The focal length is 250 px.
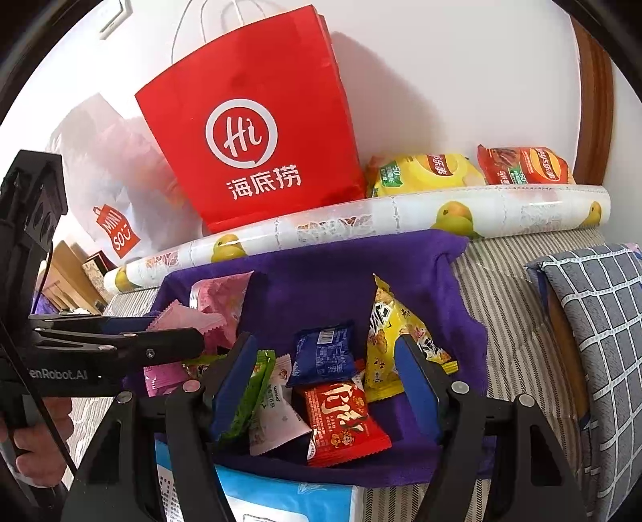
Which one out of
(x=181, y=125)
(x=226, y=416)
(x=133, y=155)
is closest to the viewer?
(x=226, y=416)

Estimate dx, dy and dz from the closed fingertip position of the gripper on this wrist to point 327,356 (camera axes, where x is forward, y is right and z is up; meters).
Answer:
(0.043, 0.000, -0.024)

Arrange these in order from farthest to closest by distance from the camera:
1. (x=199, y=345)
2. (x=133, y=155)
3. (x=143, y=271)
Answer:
1. (x=143, y=271)
2. (x=133, y=155)
3. (x=199, y=345)

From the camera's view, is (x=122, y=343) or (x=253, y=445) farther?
(x=253, y=445)

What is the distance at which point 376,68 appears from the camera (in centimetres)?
24.6

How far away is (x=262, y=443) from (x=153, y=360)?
0.334 ft

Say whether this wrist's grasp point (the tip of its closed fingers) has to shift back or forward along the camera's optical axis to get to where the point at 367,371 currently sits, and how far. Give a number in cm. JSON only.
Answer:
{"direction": "forward", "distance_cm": 4.0}

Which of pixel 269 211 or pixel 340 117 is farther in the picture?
pixel 269 211

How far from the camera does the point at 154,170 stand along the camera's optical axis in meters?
0.276

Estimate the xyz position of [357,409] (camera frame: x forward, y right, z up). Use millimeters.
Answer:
(144, 21, -90)

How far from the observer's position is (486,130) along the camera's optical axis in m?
0.283

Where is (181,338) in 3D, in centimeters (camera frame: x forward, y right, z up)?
(11.9, -8.1, -3.7)

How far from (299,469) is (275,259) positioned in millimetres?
202

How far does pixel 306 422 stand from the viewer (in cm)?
15.1

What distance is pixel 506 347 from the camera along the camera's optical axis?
0.163 m

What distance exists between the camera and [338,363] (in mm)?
169

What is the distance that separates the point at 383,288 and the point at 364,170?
0.832 feet

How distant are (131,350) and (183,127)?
0.249 m

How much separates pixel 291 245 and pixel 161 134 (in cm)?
21.6

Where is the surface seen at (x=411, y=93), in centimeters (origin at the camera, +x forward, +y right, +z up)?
(26.7, 12.2, 25.4)

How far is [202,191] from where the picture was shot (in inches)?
11.12

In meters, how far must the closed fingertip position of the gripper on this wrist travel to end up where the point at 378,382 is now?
0.061

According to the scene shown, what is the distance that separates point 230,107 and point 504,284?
13.15 inches

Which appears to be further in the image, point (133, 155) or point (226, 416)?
point (133, 155)

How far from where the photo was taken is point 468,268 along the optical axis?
0.230 m

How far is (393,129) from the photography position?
31.2 cm

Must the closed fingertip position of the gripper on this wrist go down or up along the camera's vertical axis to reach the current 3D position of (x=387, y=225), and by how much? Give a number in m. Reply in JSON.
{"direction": "up", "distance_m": 0.083}
